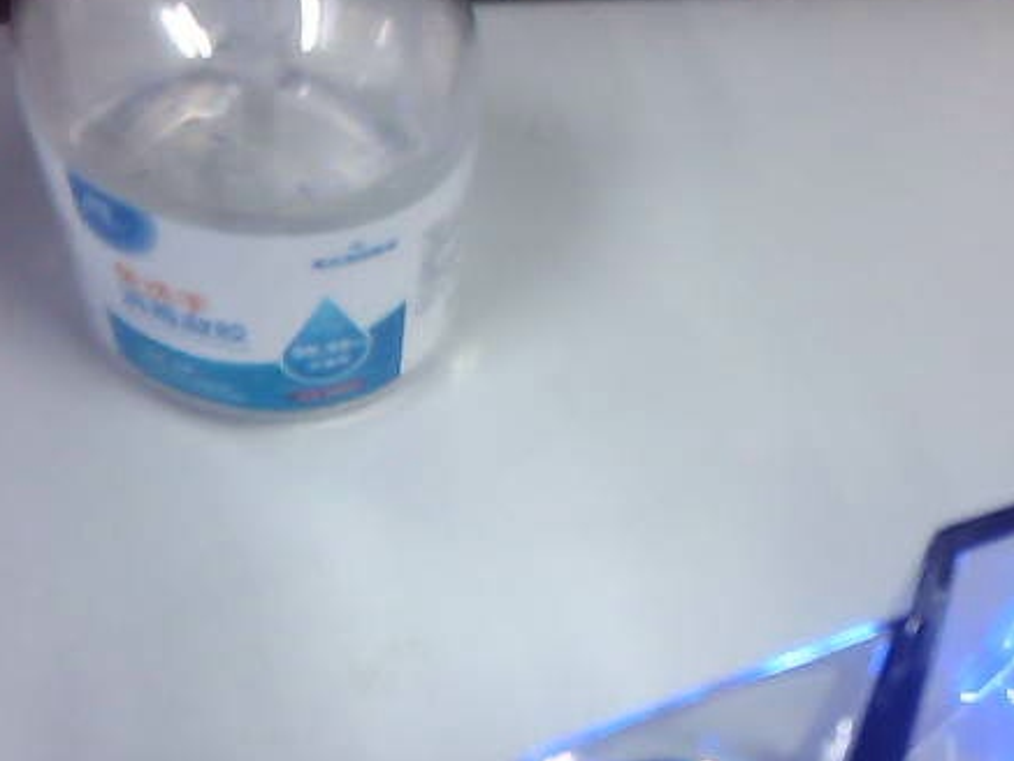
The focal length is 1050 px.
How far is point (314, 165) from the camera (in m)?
0.187
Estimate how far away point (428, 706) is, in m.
0.218
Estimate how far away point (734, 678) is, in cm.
22.8
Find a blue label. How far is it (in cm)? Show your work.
Pixel: (119, 223)
Edges: (74, 199), (153, 243)
Apparent size = √((153 − 74)² + (243 − 199)²) = 90 px
Real size ≈ 1.7 cm
Distance = focal length × real size ÷ apparent size = 1050 × 1.7 ÷ 90 = 19.8 cm
